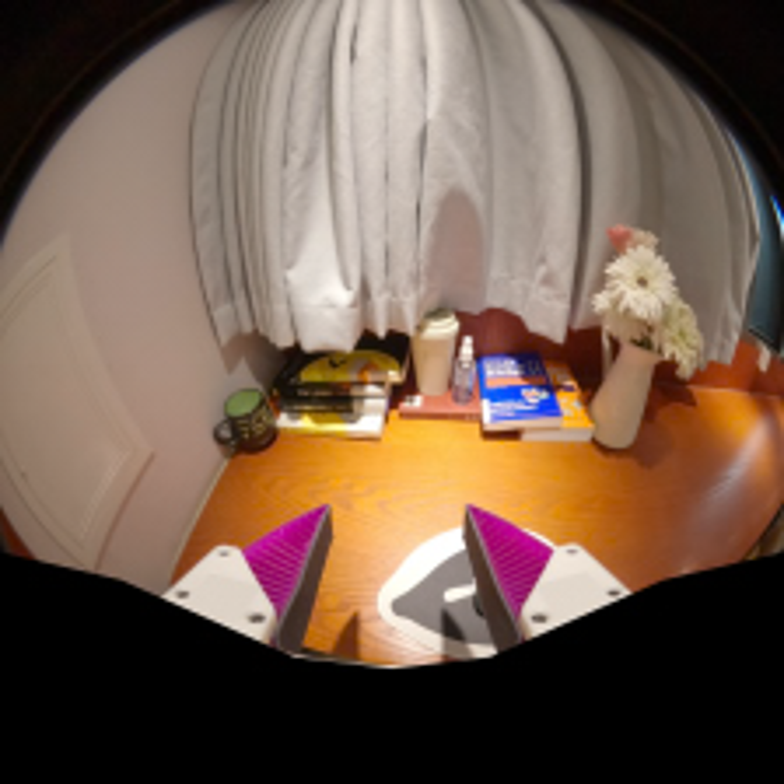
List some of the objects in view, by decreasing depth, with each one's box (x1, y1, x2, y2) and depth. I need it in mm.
- red book: [399, 382, 480, 424], 589 mm
- blue book: [476, 354, 564, 430], 554 mm
- clear spray bottle: [452, 336, 476, 402], 541 mm
- beige travel cup: [413, 308, 458, 396], 512 mm
- dark green mug: [214, 388, 276, 452], 507 mm
- orange and white book: [522, 360, 595, 441], 487 mm
- white flower vase: [588, 343, 662, 448], 442 mm
- pink flower: [606, 224, 634, 256], 302 mm

